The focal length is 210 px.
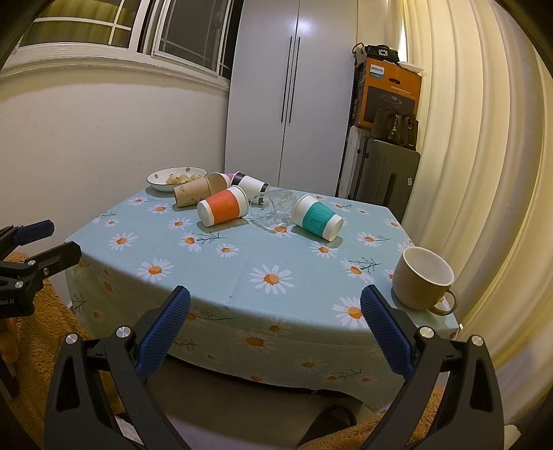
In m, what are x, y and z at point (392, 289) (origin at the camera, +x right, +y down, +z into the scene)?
(0.199, 0.101, 0.306)

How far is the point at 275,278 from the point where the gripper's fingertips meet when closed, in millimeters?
191

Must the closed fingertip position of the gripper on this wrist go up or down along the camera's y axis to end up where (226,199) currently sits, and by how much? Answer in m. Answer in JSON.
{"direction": "up", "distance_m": 0.099}

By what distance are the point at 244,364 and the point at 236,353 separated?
4.1 centimetres

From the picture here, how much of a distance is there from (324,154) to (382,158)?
61.4 cm

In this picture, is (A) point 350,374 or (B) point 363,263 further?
(B) point 363,263

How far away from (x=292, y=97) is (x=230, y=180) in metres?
1.326

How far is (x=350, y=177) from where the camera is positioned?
149.9 centimetres

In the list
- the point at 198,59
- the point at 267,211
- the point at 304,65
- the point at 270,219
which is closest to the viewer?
the point at 270,219

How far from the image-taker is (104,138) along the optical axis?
57.4 centimetres

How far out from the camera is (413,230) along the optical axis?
116.5cm

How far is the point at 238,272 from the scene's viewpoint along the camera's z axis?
0.320 m

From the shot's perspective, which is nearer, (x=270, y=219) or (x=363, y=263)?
(x=363, y=263)

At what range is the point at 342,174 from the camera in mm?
1673

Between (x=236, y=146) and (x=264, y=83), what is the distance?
609 millimetres

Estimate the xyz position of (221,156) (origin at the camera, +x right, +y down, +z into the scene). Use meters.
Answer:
(-0.469, -0.653, 1.782)

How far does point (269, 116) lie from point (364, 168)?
87.9 cm

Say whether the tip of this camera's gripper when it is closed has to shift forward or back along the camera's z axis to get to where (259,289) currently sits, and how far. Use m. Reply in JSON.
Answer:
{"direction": "forward", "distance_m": 0.163}

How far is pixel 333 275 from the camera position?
33.3cm

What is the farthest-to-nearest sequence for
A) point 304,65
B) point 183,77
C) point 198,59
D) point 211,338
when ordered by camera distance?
point 304,65
point 198,59
point 183,77
point 211,338

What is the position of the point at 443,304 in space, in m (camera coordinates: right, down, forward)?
(0.287, 0.126, 0.257)

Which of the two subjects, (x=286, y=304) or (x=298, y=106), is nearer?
(x=286, y=304)

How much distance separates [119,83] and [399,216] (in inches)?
67.21

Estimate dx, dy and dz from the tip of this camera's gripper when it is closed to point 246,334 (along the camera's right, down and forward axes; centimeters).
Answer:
(-4.0, 11.0, 14.3)

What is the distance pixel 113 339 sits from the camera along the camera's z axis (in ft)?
0.181

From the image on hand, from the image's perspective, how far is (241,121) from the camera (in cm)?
161.0

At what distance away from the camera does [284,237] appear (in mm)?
424
